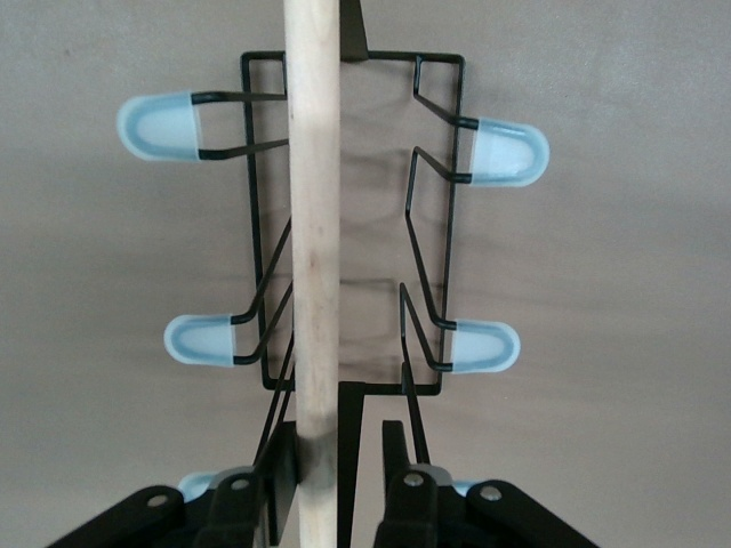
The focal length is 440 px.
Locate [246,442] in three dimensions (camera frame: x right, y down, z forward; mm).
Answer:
(-100, 132, 357)

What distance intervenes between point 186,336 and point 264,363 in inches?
7.11

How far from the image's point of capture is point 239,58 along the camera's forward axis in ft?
0.866

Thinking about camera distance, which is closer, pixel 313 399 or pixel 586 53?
pixel 313 399

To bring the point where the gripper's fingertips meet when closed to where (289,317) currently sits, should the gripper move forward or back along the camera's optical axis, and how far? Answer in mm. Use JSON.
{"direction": "forward", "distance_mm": 156}

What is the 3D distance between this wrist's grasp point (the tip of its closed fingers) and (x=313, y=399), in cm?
4.3

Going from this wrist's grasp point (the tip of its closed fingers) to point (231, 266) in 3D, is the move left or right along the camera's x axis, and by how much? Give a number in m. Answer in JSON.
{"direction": "left", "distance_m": 0.086}

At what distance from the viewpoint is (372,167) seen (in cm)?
28.2

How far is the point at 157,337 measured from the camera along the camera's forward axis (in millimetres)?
328

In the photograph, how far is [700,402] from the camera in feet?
1.087

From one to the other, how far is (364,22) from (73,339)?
0.304m

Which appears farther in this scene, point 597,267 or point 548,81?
point 597,267

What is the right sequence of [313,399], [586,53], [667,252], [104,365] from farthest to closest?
[104,365] > [667,252] > [586,53] > [313,399]

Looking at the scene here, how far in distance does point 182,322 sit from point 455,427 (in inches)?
10.01

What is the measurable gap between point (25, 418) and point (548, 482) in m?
0.430

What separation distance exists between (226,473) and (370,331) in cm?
20.3

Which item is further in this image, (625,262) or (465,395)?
(465,395)

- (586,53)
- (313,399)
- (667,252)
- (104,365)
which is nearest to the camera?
(313,399)

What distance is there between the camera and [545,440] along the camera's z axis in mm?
347

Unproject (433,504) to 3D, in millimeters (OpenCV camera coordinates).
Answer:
(16, 55, 107)

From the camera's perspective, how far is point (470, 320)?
12.42 inches

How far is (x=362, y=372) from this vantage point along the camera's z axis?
0.332 meters

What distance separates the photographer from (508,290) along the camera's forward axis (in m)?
0.307

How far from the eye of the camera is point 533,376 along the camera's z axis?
32.9cm

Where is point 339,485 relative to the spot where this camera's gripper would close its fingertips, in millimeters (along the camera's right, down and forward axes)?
(-6, 56, 87)

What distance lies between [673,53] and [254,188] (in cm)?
26.5

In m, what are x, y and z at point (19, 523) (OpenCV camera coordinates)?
(-0.311, 0.218, 0.393)
